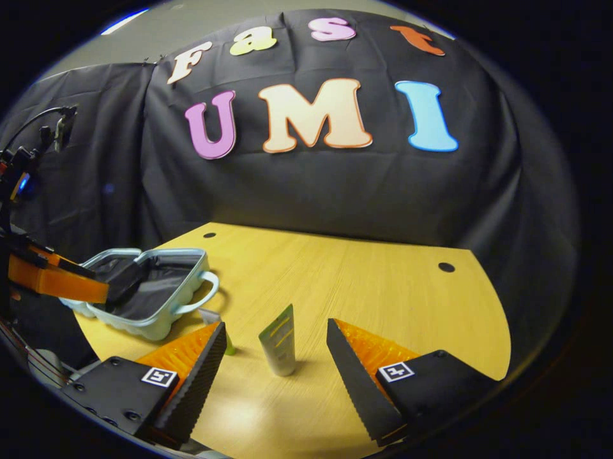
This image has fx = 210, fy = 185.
> Estimate the camera's range to the bench seen at <377, 281>. (in metres)
0.486 meters
> how far away is pixel <401, 190> from the camera in this shot
(in metres)
0.608 meters
> depth of the larger tube seen at <278, 347>
(in metres)
0.202 meters
> Which one is closer to the lens, the suitcase seen at <147, 300> or pixel <400, 125>, in this image?
The suitcase seen at <147, 300>
